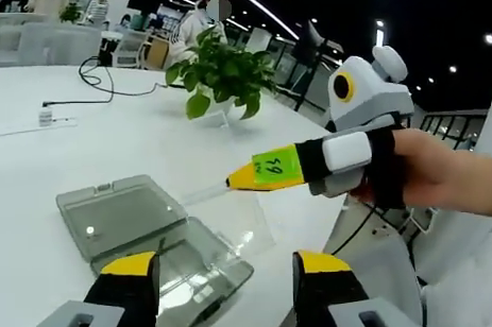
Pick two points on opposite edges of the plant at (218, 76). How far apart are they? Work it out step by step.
Real size ≈ 26.3 cm
Edge pixels: (196, 56), (257, 111)
Size in the image = √((257 - 196)² + (111 - 56)²) = 82 px
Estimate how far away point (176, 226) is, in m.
0.288
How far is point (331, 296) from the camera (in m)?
0.063
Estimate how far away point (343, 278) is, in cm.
7.3
